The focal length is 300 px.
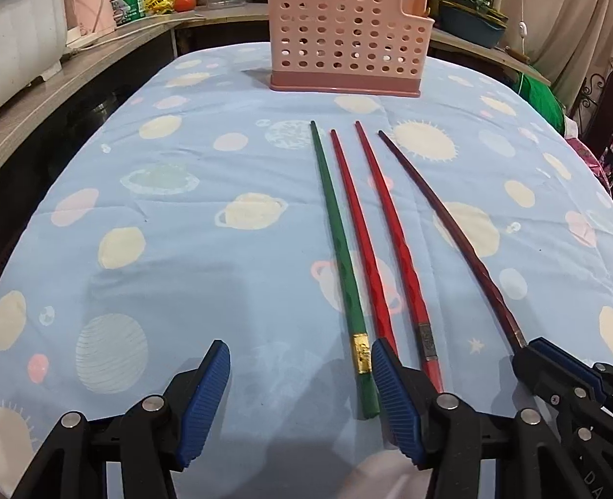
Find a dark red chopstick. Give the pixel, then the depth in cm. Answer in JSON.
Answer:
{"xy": [450, 223], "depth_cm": 19.0}

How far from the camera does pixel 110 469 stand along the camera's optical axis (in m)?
0.090

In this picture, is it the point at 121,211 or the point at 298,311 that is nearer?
the point at 298,311

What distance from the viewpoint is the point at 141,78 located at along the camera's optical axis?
0.564 m

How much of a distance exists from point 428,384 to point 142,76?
797mm

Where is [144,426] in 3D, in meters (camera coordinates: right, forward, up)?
(-0.043, 0.060, -0.046)

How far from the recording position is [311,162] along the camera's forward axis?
0.734ft

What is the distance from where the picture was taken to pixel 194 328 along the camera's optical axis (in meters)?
0.140

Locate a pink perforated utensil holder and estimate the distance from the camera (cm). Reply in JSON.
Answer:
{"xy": [347, 45], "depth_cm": 27.3}

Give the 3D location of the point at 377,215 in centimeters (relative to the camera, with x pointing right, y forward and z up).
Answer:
(4.7, 19.2, 2.2)

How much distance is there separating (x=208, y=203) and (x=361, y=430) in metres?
0.164

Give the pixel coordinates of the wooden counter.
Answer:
(29,109)

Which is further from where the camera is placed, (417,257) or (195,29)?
(195,29)

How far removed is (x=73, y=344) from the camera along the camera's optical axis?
127mm

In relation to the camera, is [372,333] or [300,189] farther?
[300,189]

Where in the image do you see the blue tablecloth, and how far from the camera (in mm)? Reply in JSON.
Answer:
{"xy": [200, 182], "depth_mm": 207}

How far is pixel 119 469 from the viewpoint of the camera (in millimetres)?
91

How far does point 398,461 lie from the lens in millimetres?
104

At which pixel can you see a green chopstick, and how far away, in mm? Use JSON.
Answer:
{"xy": [339, 251], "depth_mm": 172}

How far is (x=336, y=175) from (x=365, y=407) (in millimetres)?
157

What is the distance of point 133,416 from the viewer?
63 mm

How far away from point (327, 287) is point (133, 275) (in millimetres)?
114
